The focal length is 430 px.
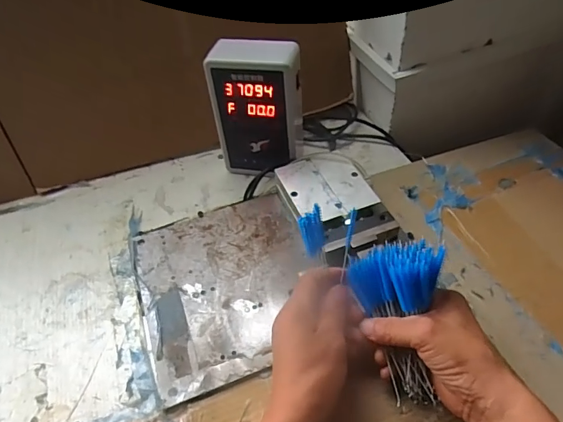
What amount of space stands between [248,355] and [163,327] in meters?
0.099

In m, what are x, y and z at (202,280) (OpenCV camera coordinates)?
(-0.092, 0.081, 0.497)

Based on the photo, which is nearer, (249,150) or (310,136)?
(249,150)

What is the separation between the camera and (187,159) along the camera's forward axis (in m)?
0.675

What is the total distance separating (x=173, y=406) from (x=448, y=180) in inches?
17.53

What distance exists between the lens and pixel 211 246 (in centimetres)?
53.1

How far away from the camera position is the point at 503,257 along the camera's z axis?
1.653 feet

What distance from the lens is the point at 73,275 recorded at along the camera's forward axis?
530mm

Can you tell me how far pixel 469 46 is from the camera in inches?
24.76

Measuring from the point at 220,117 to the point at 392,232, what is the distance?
0.886 feet

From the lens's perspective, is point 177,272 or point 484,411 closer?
point 484,411

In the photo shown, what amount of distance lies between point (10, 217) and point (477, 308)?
0.622m

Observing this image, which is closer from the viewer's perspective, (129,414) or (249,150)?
(129,414)

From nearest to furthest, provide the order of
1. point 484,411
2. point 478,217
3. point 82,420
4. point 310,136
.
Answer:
point 484,411 < point 82,420 < point 478,217 < point 310,136

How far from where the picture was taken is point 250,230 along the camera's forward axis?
0.546 meters

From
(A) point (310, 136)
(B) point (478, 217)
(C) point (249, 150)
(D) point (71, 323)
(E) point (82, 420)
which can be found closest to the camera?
(E) point (82, 420)

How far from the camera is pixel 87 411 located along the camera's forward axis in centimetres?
41.5

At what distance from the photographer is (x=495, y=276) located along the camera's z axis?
1.590ft

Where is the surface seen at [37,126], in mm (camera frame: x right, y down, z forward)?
(-349, -121, 613)

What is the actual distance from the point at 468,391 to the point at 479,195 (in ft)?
1.025

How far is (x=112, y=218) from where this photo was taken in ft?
1.952

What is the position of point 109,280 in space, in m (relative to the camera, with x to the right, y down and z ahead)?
(-0.211, 0.085, 0.524)

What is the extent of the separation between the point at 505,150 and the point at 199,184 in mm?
462
